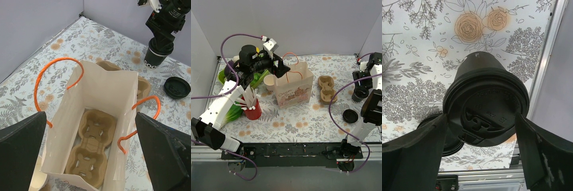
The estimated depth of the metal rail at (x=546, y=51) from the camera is 250 mm.
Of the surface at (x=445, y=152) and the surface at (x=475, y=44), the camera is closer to the surface at (x=475, y=44).
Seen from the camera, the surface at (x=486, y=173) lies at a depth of 427 mm.
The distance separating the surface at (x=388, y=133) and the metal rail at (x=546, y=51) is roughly 334 mm.
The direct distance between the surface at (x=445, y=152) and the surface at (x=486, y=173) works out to 174 mm.
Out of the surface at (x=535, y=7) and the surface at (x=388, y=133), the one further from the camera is the surface at (x=388, y=133).
